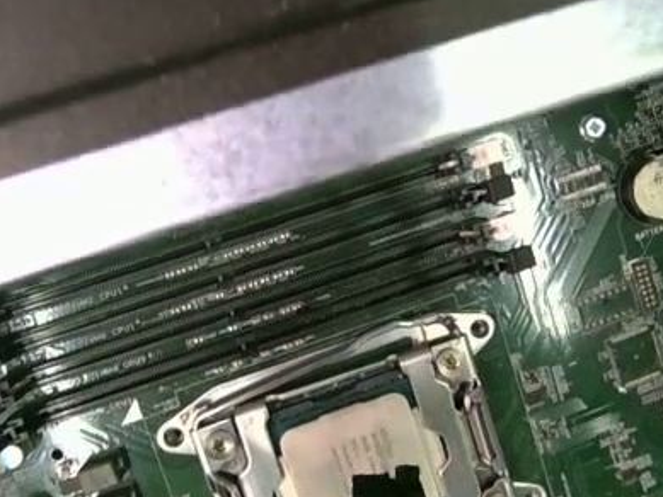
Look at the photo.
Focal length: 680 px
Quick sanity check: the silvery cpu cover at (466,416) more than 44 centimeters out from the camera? no
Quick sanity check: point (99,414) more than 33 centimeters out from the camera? no
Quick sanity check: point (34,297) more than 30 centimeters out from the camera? no
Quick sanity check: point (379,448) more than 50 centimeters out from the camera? no
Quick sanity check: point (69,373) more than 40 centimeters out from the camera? no
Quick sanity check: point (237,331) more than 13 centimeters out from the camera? yes
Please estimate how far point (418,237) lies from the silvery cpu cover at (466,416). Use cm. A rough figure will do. 5 centimeters
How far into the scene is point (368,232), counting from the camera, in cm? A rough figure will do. 19 centimeters
